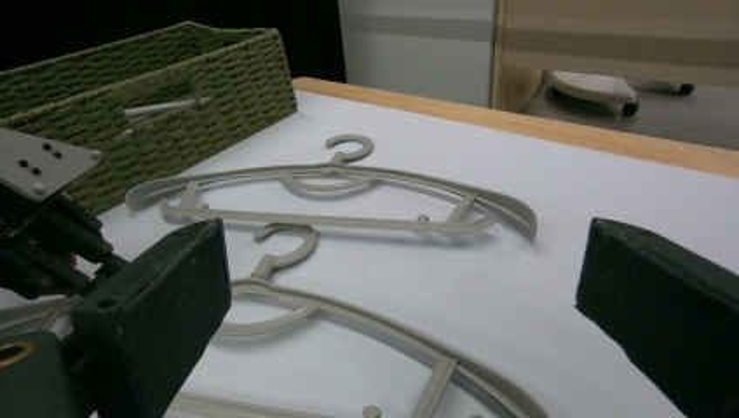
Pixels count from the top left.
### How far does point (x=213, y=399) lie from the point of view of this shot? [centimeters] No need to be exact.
23 centimeters

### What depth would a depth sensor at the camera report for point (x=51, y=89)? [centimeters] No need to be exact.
55 centimeters

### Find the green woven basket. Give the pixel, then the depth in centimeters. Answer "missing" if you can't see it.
(x=216, y=79), 48 centimeters

